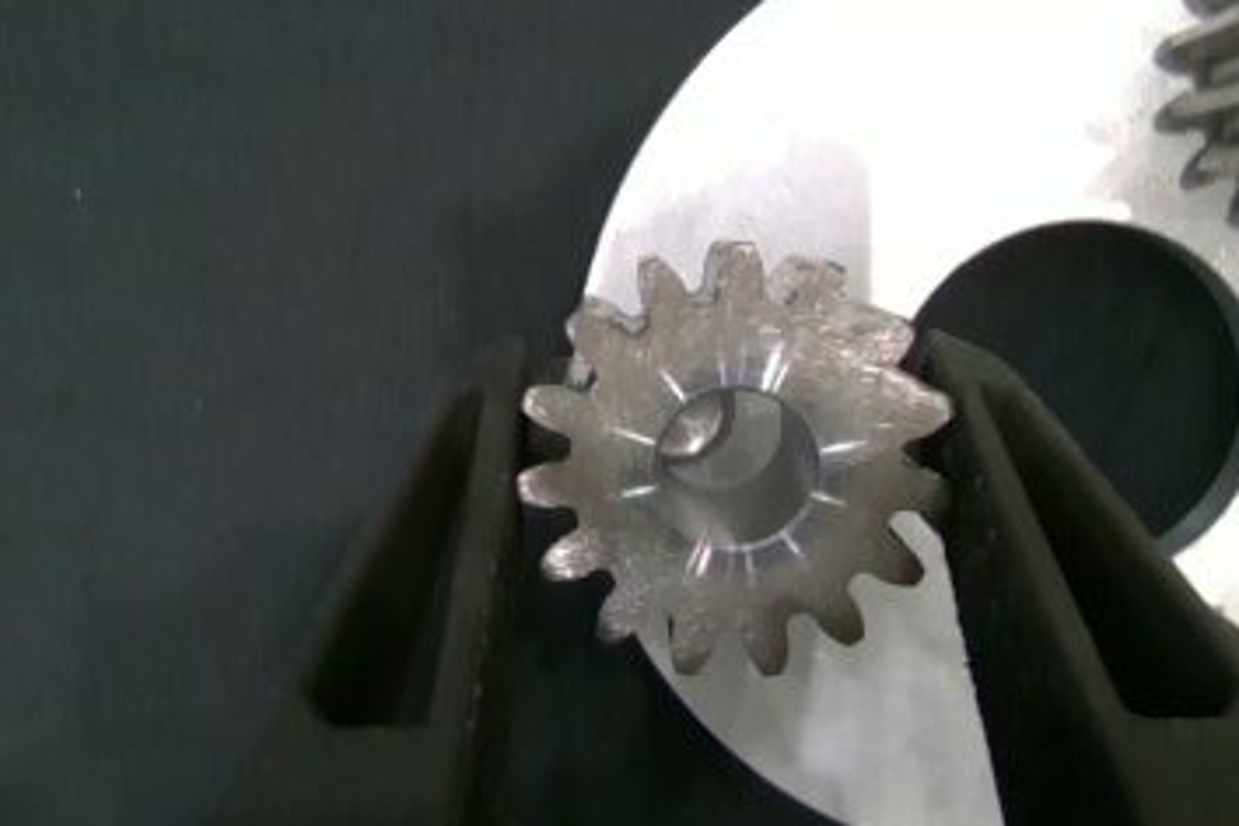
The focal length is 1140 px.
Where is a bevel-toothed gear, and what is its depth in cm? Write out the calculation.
Position in the image: (743, 411)
Edges: (719, 638), (750, 247)
Span in pixels = sqrt((750 - 719)^2 + (638 - 247)^2) = 392 px
Real span ≈ 3.7 cm
Distance = focal length * real span / span in pixels = 1140 * 3.7 / 392 = 10.8 cm
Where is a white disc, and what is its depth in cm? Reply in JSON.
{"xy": [915, 113], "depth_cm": 15.1}
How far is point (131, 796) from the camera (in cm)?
18.7
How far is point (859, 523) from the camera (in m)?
0.11
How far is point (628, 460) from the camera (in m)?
0.10
